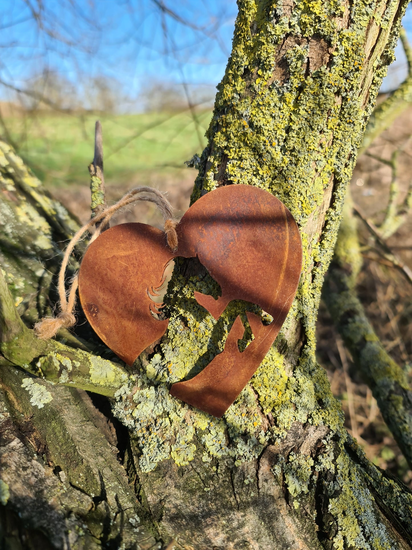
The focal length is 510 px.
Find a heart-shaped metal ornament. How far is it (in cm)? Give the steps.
Location: (227, 255)
Endpoints: (90, 323), (301, 245)
Apparent span = √((301 − 90)² + (323 − 245)²) = 225 px
Physical span ≈ 11.7 cm
Depth = focal length × physical span / apparent span = 510 × 11.7 / 225 = 26.5 cm
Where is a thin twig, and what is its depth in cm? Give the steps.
Location: (98, 179)
Endpoints: (96, 120), (100, 231)
Apparent span = √((100 − 96)² + (231 − 120)²) = 111 px
Physical span ≈ 6.6 cm
Depth = focal length × physical span / apparent span = 510 × 6.6 / 111 = 30.3 cm
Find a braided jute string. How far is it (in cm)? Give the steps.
Location: (103, 217)
Endpoints: (35, 331), (158, 191)
Apparent span = √((158 − 35)² + (331 − 191)²) = 186 px
Physical span ≈ 9.9 cm
Depth = focal length × physical span / apparent span = 510 × 9.9 / 186 = 27.1 cm
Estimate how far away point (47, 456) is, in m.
0.262
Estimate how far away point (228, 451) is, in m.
0.262
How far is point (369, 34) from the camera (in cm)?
25.5
